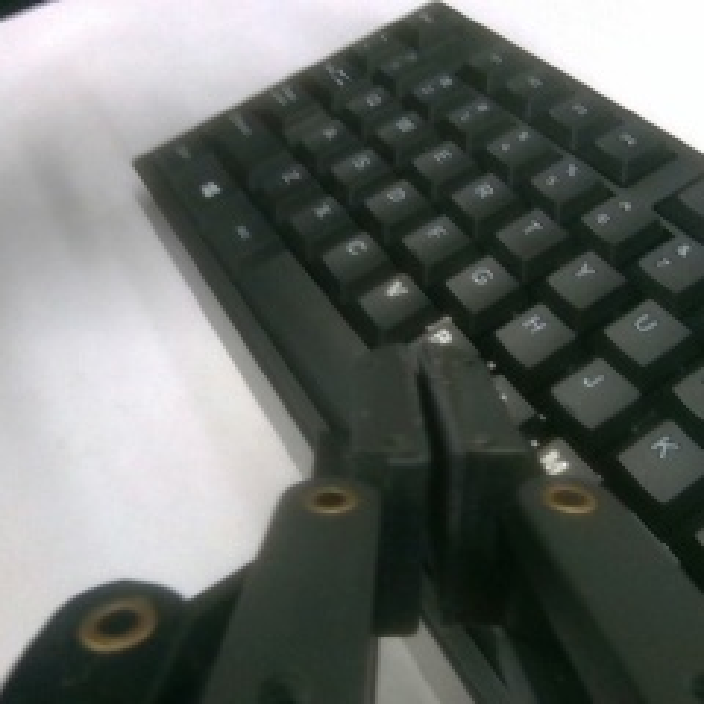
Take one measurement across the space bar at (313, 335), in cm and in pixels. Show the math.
Actual size ≈ 1.7 cm
Opposite edges: (283, 357), (341, 317)
Size in the image = √((341 − 283)² + (357 − 317)²) = 70 px
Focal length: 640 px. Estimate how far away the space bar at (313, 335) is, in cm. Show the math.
Distance from the camera = focal length × actual size / size in the image = 640 × 1.7 / 70 = 15.5 cm
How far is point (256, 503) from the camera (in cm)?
15.0
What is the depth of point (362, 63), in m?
0.212
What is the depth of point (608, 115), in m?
0.173
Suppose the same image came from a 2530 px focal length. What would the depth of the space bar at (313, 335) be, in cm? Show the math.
Distance from the camera = focal length × actual size / size in the image = 2530 × 1.7 / 70 = 61.4 cm
